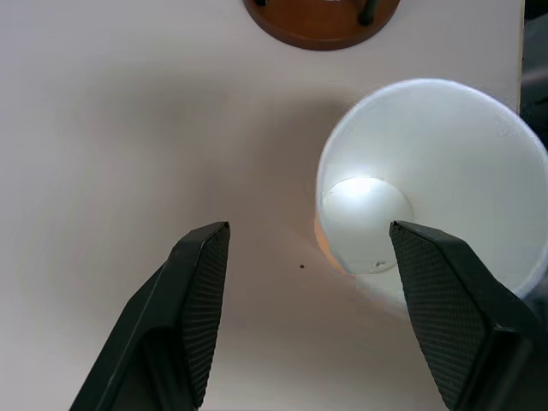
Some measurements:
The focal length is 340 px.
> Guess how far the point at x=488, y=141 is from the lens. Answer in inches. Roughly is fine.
Around 5 in
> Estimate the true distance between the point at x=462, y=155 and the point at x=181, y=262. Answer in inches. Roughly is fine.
Around 5 in
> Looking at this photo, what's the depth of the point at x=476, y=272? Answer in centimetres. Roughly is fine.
Around 7 cm
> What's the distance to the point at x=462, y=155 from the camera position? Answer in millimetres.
Around 134 mm
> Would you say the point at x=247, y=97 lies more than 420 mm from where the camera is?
No
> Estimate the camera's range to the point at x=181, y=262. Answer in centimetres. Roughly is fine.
Around 7 cm
